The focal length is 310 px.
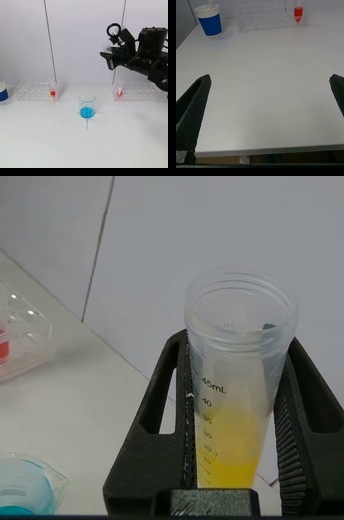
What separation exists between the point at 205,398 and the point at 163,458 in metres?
0.037

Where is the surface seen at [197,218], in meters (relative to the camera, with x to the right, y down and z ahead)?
(0.029, -0.144, 0.346)

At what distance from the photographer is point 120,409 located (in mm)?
448

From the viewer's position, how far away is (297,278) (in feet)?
1.000

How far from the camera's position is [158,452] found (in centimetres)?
7.8

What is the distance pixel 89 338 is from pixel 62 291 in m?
0.095

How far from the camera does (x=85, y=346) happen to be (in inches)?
20.20

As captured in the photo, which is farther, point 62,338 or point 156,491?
point 62,338

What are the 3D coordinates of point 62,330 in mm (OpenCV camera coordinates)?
(-174, -29, 522)

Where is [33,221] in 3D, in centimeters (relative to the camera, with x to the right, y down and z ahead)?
(-21.8, -20.0, 51.9)

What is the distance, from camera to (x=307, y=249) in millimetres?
289

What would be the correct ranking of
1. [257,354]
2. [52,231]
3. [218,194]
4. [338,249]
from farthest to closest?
[52,231], [218,194], [338,249], [257,354]

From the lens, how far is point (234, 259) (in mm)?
338

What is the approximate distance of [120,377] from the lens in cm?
49.2

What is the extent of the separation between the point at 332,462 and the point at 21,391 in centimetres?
42.2

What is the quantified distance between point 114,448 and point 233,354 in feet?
1.142

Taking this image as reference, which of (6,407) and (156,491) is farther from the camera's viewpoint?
(6,407)

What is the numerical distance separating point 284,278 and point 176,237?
0.139m

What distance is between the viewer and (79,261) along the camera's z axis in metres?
0.489

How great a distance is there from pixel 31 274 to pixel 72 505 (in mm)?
411

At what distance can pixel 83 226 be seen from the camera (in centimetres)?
45.5

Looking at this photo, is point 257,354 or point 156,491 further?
point 257,354

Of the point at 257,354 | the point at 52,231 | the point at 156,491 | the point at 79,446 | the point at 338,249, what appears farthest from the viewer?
the point at 52,231
